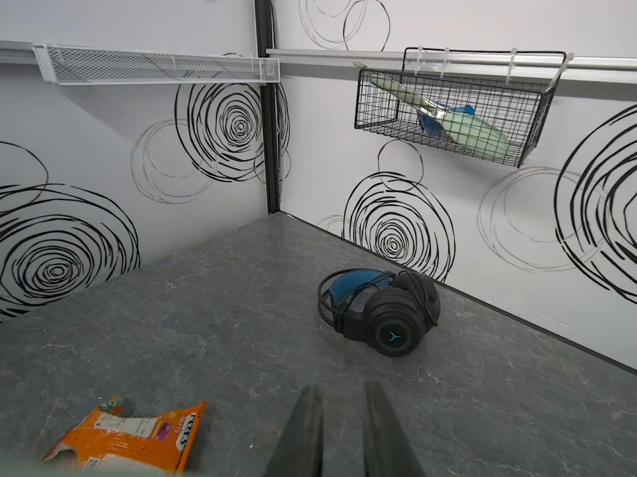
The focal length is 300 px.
- Starting at the middle of the photo, does the path to the orange snack bag at x=132, y=436 head towards or away from the left border?
- towards
- From the viewpoint of someone looking out from the camera, is the orange snack bag at x=132, y=436 on their left or right?
- left
